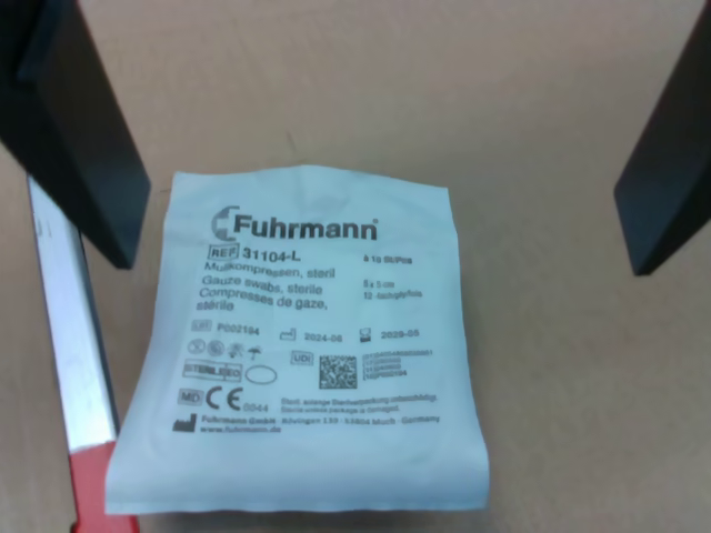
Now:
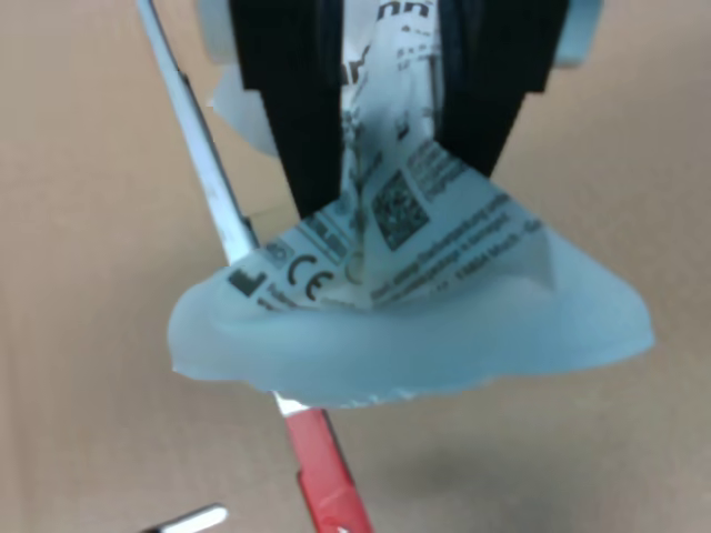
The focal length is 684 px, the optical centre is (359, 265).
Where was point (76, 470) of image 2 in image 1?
out of view
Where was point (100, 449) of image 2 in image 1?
out of view
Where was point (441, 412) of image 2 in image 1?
hidden
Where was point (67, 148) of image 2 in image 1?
out of view
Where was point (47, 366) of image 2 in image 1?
out of view
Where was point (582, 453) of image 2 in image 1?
[437, 510]
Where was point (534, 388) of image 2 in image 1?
hidden
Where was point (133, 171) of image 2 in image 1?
out of view
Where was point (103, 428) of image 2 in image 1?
out of view
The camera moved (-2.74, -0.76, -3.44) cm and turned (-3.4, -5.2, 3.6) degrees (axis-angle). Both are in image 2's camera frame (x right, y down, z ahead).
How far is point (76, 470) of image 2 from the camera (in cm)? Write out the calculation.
Same point in image 1: out of view, so can't triangulate
Estimated depth ≈ 20.3 cm
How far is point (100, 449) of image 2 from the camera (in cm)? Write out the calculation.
Same point in image 1: out of view, so can't triangulate
Estimated depth ≈ 20.6 cm
